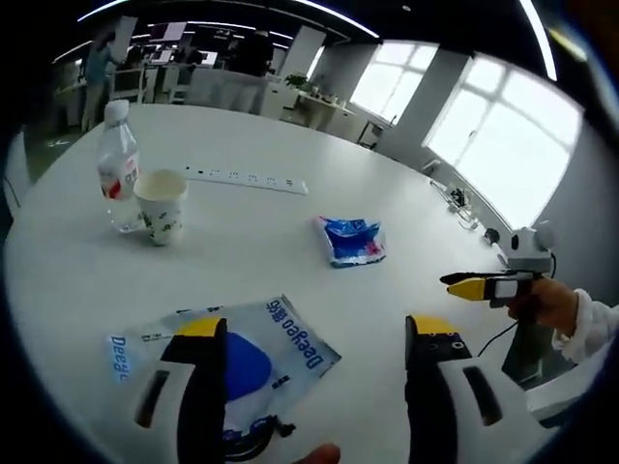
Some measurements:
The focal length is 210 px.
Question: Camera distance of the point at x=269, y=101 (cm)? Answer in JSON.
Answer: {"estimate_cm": 249.8}

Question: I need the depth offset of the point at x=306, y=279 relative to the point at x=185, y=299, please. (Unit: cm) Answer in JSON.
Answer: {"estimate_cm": 9.2}

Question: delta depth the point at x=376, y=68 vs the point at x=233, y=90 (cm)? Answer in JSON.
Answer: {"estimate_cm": 216.7}

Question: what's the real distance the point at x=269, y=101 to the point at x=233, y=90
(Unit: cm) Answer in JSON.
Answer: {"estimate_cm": 204.1}

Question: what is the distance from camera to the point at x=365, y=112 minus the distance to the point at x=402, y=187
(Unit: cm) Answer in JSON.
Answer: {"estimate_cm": 247.7}

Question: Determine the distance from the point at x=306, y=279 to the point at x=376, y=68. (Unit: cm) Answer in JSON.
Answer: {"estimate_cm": 445.8}

